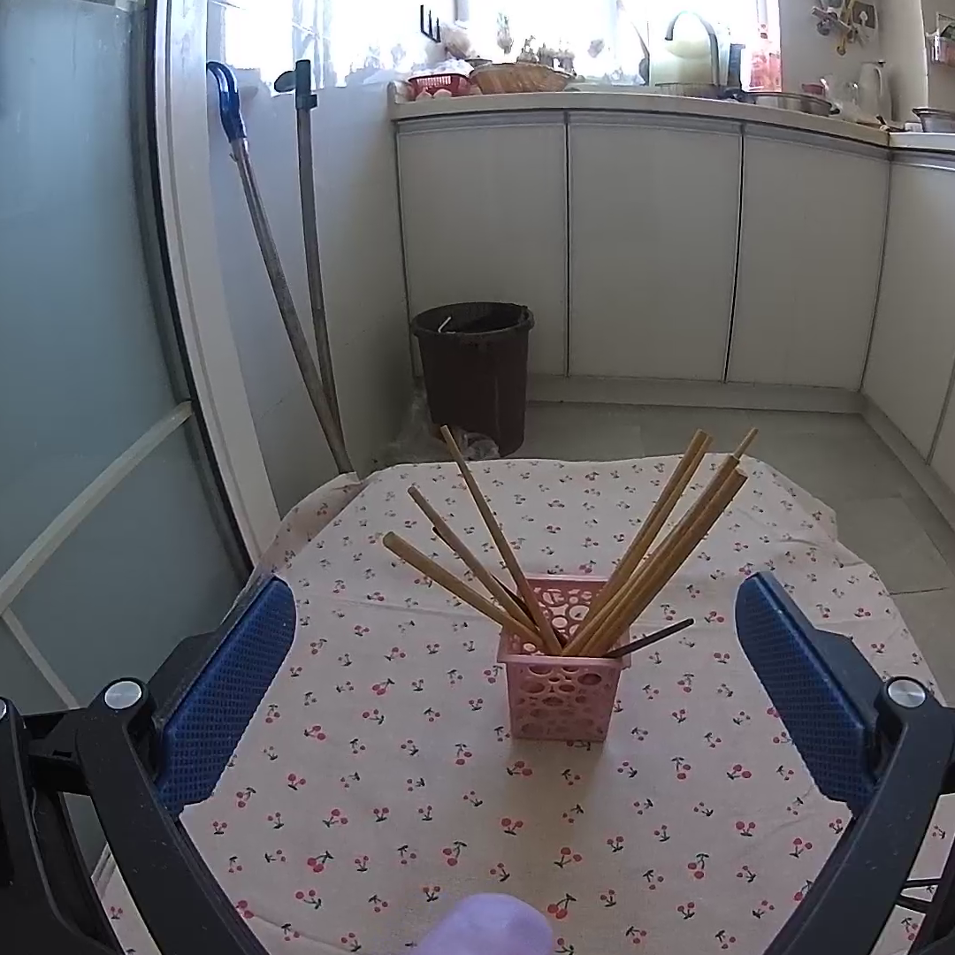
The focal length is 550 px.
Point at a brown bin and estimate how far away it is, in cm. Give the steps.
Pixel: (472, 374)
Edge pixels: (422, 371), (527, 380)
Size in pixels = sqrt((527 - 422)^2 + (380 - 371)^2) = 105 px
True size ≈ 22.2 cm
Depth = focal length * true size / size in pixels = 550 * 22.2 / 105 = 116.3 cm
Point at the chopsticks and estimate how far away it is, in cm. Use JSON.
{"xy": [682, 541], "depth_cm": 29.5}
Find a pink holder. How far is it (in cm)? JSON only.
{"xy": [563, 683], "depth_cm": 30.5}
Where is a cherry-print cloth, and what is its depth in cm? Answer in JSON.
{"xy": [378, 790], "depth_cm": 30.1}
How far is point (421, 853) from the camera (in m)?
0.260
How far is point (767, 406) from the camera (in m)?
1.340
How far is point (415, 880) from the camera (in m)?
0.243
